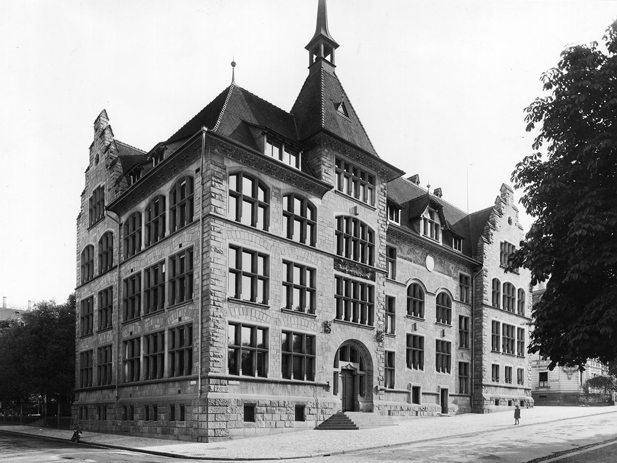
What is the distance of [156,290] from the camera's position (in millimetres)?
32077

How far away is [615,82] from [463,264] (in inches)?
1111

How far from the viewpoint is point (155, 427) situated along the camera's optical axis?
29.5 metres

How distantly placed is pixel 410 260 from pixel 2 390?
36345 mm

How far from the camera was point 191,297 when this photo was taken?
28.3 meters

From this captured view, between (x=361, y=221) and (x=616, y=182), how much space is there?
17.0 m

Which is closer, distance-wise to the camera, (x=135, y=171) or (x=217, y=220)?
(x=217, y=220)

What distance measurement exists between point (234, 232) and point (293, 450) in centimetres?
1050

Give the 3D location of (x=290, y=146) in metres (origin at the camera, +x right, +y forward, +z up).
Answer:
(-0.94, 32.09, 4.44)

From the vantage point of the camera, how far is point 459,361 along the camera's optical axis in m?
44.7

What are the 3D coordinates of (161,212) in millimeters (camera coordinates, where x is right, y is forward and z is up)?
(-7705, 32080, 998)

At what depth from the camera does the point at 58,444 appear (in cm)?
2782

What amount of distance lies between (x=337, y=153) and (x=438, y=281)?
47.0ft

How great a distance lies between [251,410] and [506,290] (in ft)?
97.4

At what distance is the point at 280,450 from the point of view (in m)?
21.7

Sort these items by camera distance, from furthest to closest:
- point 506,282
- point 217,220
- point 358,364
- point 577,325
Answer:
point 506,282 > point 358,364 > point 217,220 > point 577,325

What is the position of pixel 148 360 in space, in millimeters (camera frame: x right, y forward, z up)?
(-8320, 31855, -6727)

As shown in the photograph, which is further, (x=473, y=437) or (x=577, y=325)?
(x=473, y=437)

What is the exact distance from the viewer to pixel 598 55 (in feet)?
63.2

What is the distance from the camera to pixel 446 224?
1766 inches

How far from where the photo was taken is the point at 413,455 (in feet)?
63.8

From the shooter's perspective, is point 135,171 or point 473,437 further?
point 135,171

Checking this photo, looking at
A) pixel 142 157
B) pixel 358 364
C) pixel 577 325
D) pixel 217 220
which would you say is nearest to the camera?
pixel 577 325
